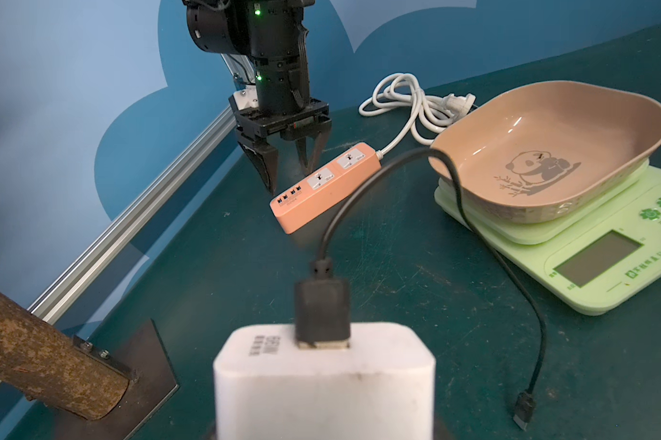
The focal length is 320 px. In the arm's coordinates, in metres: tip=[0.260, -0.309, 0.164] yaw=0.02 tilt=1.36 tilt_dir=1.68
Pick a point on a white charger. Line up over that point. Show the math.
White charger: pixel (325, 411)
Going straight down, the gripper lands at: (323, 412)
Gap right in the picture: about 0.014 m
Gap up in the picture: about -0.014 m
Picture right, in the arm's axes = (cos(yaw), sin(yaw)) = (cos(0.02), sin(0.02)) = (1.000, 0.020)
Picture up, in the arm's axes = (-sin(yaw), cos(yaw)) = (-0.020, 1.000)
Move = gap right * picture right + gap up * picture up = 0.014 * (1.000, 0.020) + (-0.014) * (-0.020, 1.000) = (0.014, -0.014) m
Goal = tip + move = (0.260, -0.309) + (0.014, -0.014) = (0.274, -0.323) m
Distance to move = sqrt(0.014^2 + (-0.014)^2) = 0.01980 m
Lined up to begin with (within 0.02 m)? 0.01980 < 0.02, so yes
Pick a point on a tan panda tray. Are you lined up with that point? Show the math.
Tan panda tray: pixel (552, 152)
Going straight down, the gripper lands at: (323, 412)
Gap right in the picture: about 0.170 m
Gap up in the picture: about 0.216 m
Picture right, in the arm's axes = (cos(yaw), sin(yaw)) = (cos(0.02), sin(0.02)) = (1.000, 0.020)
Picture up, in the arm's axes = (-sin(yaw), cos(yaw)) = (-0.020, 1.000)
Move = gap right * picture right + gap up * picture up = 0.170 * (1.000, 0.020) + 0.216 * (-0.020, 1.000) = (0.166, 0.219) m
Goal = tip + move = (0.260, -0.309) + (0.166, 0.219) = (0.426, -0.090) m
Distance to move = sqrt(0.166^2 + 0.219^2) = 0.275 m
Lined up (within 0.02 m)? 0.275 >= 0.02, so no
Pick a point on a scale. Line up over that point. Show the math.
Scale: pixel (616, 256)
Going straight down, the gripper lands at: (323, 412)
Gap right in the picture: about 0.161 m
Gap up in the picture: about 0.117 m
Picture right, in the arm's axes = (cos(yaw), sin(yaw)) = (cos(0.02), sin(0.02)) = (1.000, 0.020)
Picture up, in the arm's axes = (-sin(yaw), cos(yaw)) = (-0.020, 1.000)
Move = gap right * picture right + gap up * picture up = 0.161 * (1.000, 0.020) + 0.117 * (-0.020, 1.000) = (0.159, 0.120) m
Goal = tip + move = (0.260, -0.309) + (0.159, 0.120) = (0.419, -0.189) m
Distance to move = sqrt(0.159^2 + 0.120^2) = 0.199 m
Lined up to begin with (within 0.02 m)? 0.199 >= 0.02, so no
